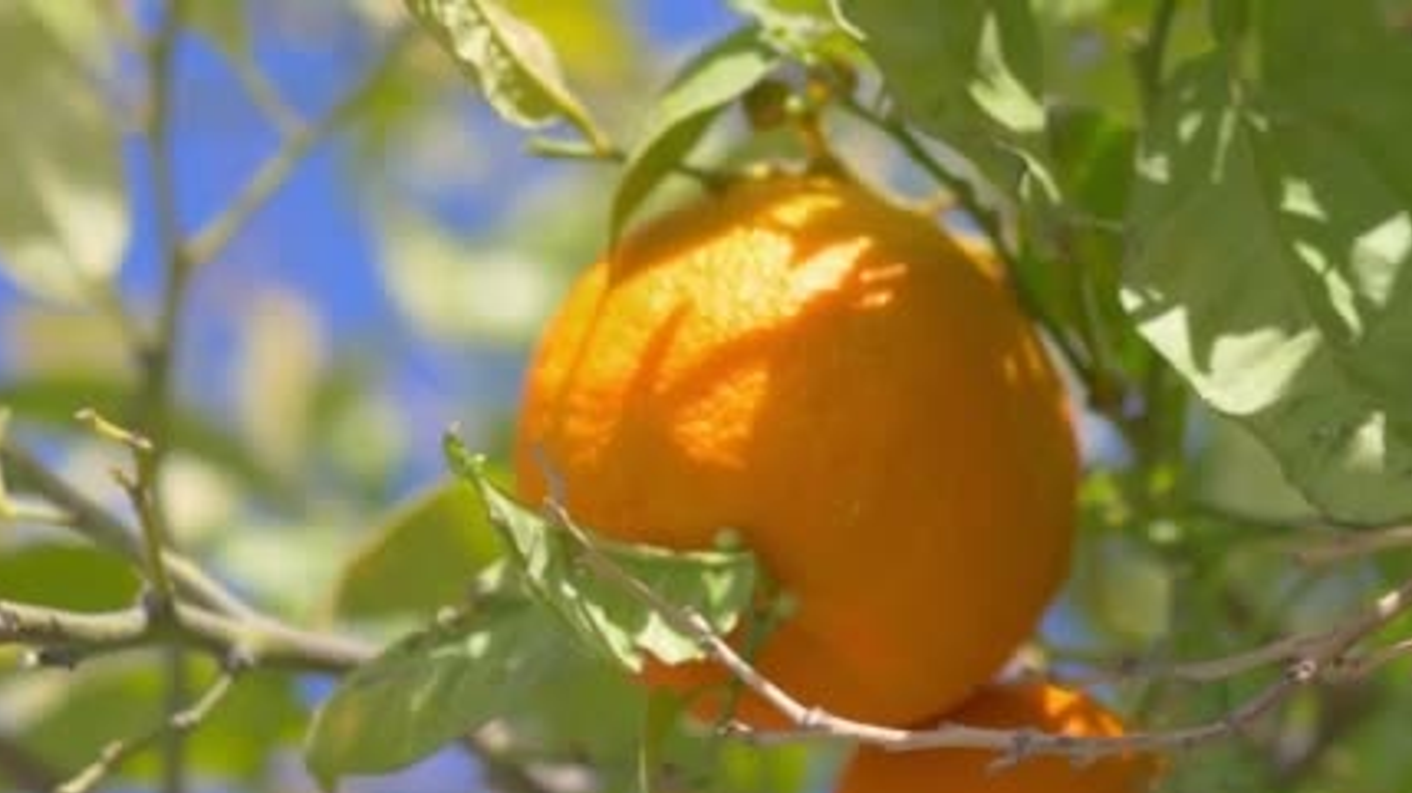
Looking at the picture, what's the actual width of the orange at [817, 432]? Answer in centimeters. A rough figure will do.
About 8 centimeters, judging by the image.
Not the pixel distance, the real one: how far is the orange at [817, 432] from the green leaf at [1295, 301]? Answer in centimeters. A rough figure will do.
It's about 7 centimeters.
